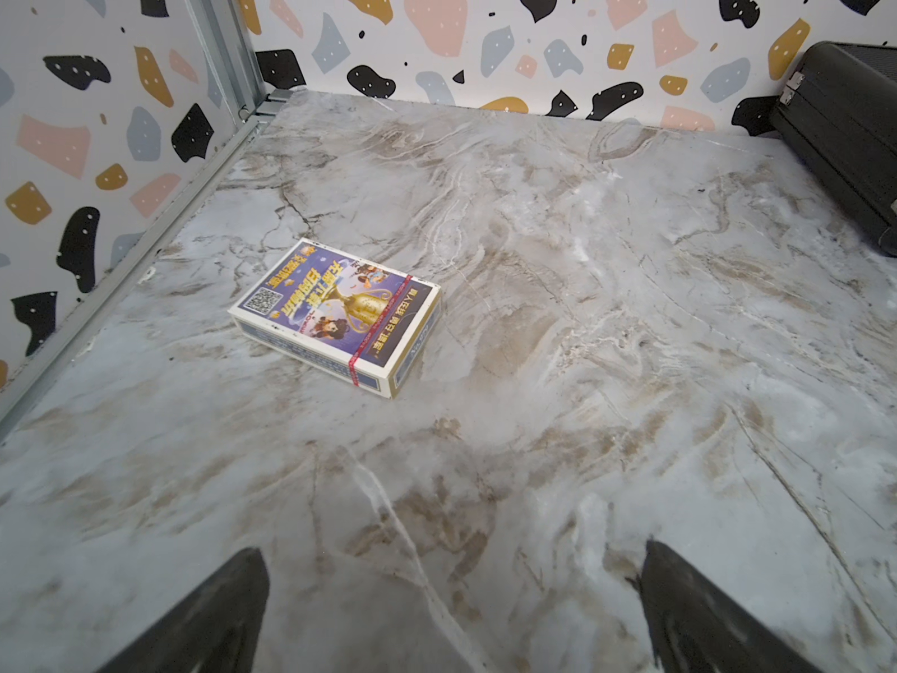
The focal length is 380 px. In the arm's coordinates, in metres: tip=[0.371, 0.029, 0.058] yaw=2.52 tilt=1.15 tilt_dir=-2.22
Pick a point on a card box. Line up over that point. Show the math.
Card box: pixel (335, 318)
Going straight down, the gripper lands at: (446, 596)
Offset right in the image ≈ -0.055 m
Offset up in the image ≈ 0.104 m
Image right, in the arm's axes = (cos(yaw), sin(yaw)) = (cos(2.52), sin(2.52)) = (-0.813, 0.582)
Image up, in the arm's axes = (-sin(yaw), cos(yaw)) = (-0.582, -0.813)
Move = offset right · image right + offset up · image up = -0.055 · (-0.813, 0.582) + 0.104 · (-0.582, -0.813) = (-0.016, -0.117) m
Goal = tip + move = (0.371, 0.029) + (-0.016, -0.117) = (0.355, -0.088) m
Length of the move = √((-0.016)² + (-0.117)²) = 0.118 m
Already lined up (within 0.02 m)? 0.118 ≥ 0.02, so no
